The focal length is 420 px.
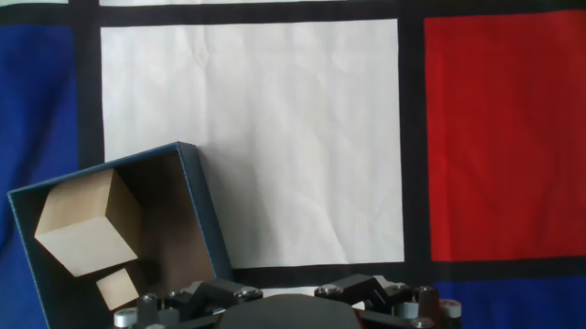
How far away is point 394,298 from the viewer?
15.1cm

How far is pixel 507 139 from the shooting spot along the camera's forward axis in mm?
422

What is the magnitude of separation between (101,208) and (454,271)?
0.331 metres

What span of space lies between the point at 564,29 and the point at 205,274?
431 mm

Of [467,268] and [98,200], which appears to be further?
[467,268]

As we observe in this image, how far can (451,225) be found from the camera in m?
0.422

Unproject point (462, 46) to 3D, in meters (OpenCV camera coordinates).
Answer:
(0.168, -0.117, 0.421)

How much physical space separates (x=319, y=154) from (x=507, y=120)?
190mm

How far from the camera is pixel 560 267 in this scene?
0.424 metres

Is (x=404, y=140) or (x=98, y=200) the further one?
(x=404, y=140)

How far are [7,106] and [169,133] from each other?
150 millimetres

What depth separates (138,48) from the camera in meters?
0.417

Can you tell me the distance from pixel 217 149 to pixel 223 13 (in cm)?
13.4

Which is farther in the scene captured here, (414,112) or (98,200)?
(414,112)

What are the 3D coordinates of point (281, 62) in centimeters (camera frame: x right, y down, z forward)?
(-1.1, -10.1, 41.9)

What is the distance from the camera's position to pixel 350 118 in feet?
1.380

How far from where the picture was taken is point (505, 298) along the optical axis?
42.3 centimetres

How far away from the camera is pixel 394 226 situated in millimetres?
422

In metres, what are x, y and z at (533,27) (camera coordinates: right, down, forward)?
(0.239, -0.136, 0.421)

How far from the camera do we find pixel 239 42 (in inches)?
16.48

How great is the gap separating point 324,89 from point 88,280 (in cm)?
29.3
